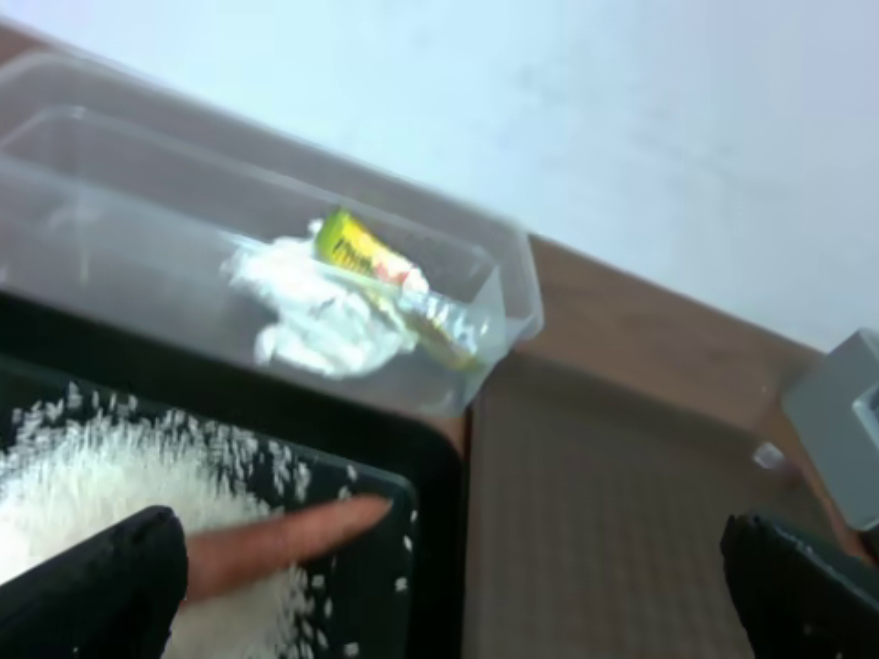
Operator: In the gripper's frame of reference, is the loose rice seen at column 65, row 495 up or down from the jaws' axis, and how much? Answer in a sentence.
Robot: In the gripper's frame, the vertical correction needed to align with the loose rice seen at column 65, row 495 is 10.8 centimetres down.
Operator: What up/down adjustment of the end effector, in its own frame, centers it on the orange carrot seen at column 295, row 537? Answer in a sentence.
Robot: The TCP, moving up or down in gripper coordinates to center on the orange carrot seen at column 295, row 537, needs to go 13.2 centimetres down.
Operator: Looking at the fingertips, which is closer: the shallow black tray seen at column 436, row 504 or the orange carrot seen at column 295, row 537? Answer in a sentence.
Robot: The orange carrot is closer.
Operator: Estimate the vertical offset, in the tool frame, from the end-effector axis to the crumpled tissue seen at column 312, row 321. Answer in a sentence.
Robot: The TCP, moving up or down in the gripper's own frame to center on the crumpled tissue seen at column 312, row 321, needs to go 7.0 centimetres down.
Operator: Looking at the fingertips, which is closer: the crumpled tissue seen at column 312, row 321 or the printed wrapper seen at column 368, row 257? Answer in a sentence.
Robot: The crumpled tissue is closer.
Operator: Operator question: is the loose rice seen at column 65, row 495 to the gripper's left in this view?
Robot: Yes
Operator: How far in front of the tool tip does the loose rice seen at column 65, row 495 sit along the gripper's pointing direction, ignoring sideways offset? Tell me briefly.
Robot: Still 13.1 centimetres.
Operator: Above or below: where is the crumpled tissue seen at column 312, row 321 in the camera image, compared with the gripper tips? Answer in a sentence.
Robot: In the camera image, the crumpled tissue seen at column 312, row 321 is above the gripper tips.
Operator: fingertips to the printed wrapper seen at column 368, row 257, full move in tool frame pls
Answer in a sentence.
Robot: The TCP reaches the printed wrapper seen at column 368, row 257 after a tool-frame translation of 5.9 centimetres left, 6.2 centimetres down and 31.6 centimetres forward.
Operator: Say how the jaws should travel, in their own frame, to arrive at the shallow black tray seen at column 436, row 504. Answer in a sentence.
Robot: It's 1.0 centimetres left, 15.3 centimetres down and 17.6 centimetres forward.
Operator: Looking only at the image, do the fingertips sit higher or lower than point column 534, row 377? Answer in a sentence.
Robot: The fingertips are lower in the image.
